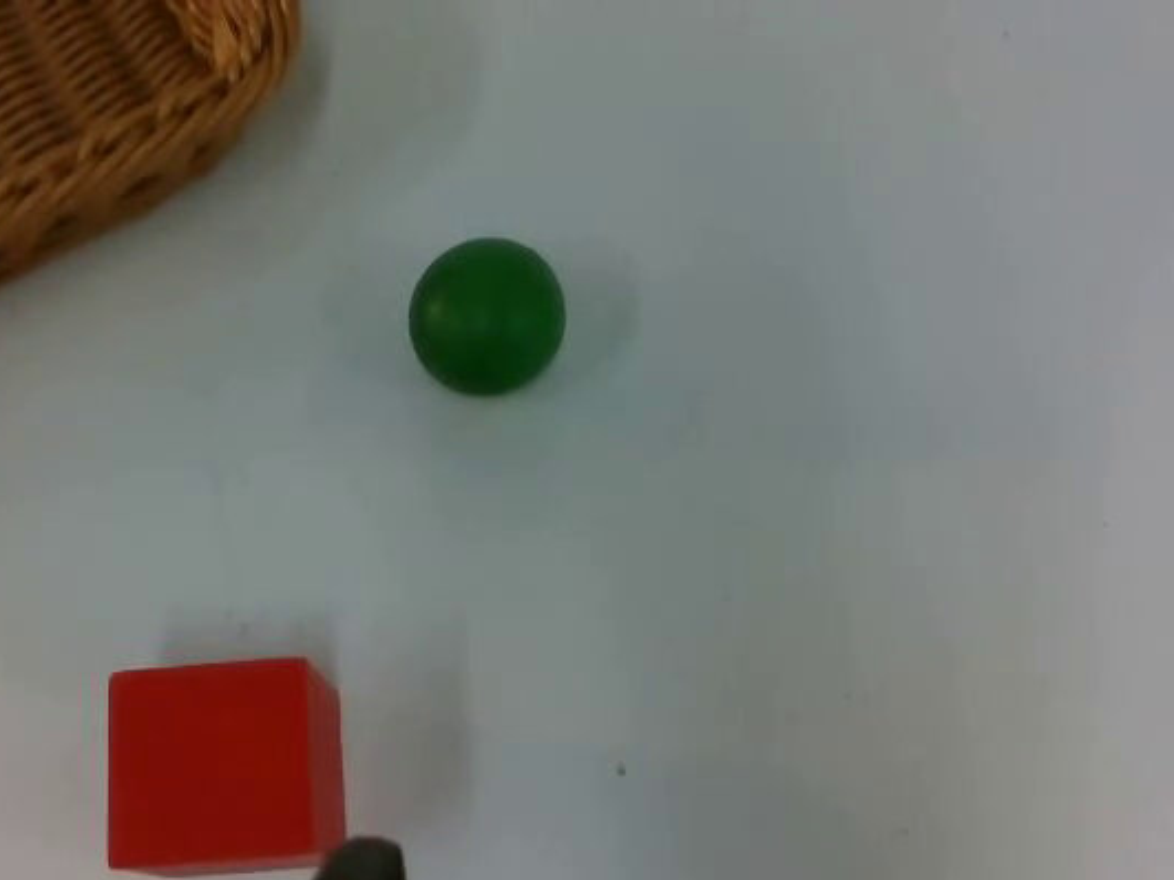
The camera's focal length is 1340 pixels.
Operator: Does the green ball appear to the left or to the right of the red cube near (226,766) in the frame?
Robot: right
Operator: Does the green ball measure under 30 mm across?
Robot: no
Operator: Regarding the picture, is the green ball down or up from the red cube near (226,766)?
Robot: up
